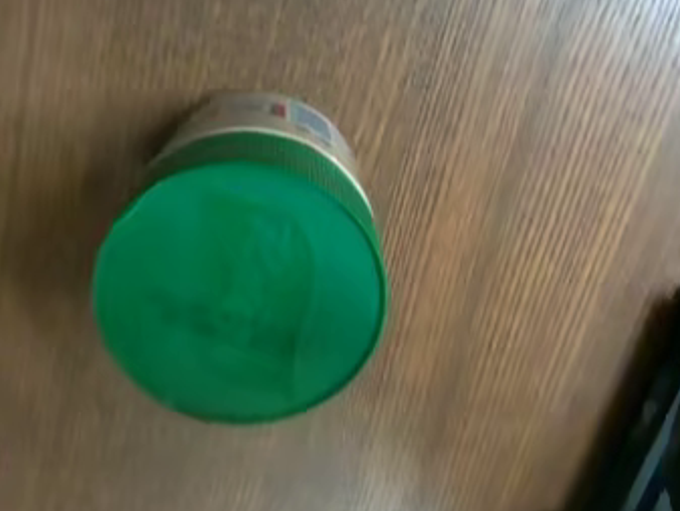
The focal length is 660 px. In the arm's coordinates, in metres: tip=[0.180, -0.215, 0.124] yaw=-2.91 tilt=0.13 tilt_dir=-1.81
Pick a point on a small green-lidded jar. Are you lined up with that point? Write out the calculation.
Small green-lidded jar: pixel (239, 283)
Spot straight below the gripper: (319, 275)
Offset right in the picture ~ -0.018 m
Offset up in the picture ~ -0.002 m
Picture right, in the arm's axes = (cos(yaw), sin(yaw)) = (cos(-2.91), sin(-2.91)) = (-0.973, -0.230)
Picture up, in the arm's axes = (-sin(yaw), cos(yaw)) = (0.230, -0.973)
Move = offset right * picture right + offset up * picture up = -0.018 * (-0.973, -0.230) + (-0.002) * (0.230, -0.973) = (0.017, 0.006) m
Goal = tip + move = (0.180, -0.215) + (0.017, 0.006) = (0.197, -0.209) m
Length of the move = sqrt(0.017**2 + 0.006**2) = 0.018 m
Lined up (within 0.02 m)? 0.018 < 0.02, so yes
